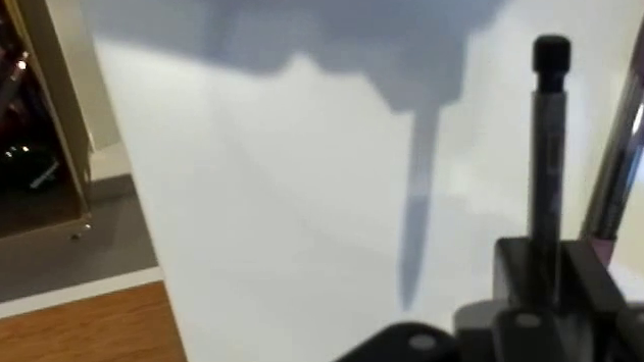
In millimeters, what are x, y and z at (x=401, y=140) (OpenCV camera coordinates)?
(25, -12, 227)

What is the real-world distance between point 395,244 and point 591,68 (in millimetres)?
84

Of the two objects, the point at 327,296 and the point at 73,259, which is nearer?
the point at 327,296

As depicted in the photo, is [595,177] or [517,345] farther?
[595,177]

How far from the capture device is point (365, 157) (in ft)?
0.748

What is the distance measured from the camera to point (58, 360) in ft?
3.813

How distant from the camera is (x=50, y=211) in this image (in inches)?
22.07

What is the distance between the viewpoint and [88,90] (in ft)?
2.012

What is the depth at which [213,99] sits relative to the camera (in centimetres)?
20.9

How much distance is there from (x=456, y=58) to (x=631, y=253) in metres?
0.116

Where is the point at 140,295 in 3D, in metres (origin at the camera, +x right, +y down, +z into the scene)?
(-0.266, 0.171, 1.142)

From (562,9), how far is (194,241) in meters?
0.130

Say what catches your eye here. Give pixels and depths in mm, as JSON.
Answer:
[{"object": "purple pen", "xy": [638, 108], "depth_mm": 232}, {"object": "black pen", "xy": [548, 165], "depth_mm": 155}]

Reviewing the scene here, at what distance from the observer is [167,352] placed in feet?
3.958

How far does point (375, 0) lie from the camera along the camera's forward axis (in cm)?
20.4

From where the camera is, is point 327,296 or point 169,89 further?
point 327,296

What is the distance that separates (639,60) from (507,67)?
44 mm

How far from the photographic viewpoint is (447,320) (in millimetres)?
269
